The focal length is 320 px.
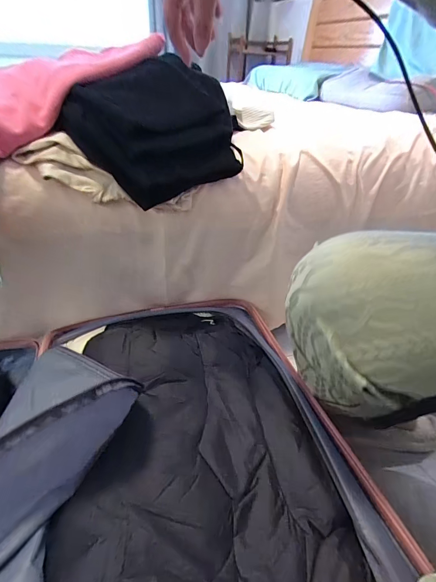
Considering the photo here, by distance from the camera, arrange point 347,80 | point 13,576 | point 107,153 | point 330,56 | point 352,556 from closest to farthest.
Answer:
point 13,576 < point 352,556 < point 107,153 < point 347,80 < point 330,56

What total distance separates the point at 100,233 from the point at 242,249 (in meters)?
0.27

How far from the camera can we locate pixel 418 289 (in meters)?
0.31

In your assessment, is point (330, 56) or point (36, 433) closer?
point (36, 433)

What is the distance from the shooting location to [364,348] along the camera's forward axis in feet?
1.08

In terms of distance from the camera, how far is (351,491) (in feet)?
1.39

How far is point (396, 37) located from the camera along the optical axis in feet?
4.21

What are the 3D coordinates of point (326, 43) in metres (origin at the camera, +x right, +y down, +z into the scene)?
(0.588, -1.344, 1.742)

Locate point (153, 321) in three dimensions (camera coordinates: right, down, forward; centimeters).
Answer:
(-12.5, 6.0, 62.3)

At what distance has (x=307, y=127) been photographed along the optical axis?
4.466 feet

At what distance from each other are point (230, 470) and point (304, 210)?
1.579 ft

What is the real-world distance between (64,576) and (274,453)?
0.910 feet

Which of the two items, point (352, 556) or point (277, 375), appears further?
point (277, 375)

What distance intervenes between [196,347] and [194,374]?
0.06 meters

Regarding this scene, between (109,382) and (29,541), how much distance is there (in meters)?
0.19

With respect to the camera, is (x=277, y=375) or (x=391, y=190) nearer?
(x=277, y=375)

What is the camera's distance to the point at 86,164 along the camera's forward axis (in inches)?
19.70

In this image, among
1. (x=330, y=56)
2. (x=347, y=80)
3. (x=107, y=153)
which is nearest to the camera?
(x=107, y=153)

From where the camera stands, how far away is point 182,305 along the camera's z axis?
69.9cm

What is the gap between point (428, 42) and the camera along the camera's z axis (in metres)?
1.06

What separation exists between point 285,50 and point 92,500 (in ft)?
9.10

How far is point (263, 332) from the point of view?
66.3 centimetres

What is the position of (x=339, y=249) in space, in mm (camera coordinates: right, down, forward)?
(131, -44, 345)
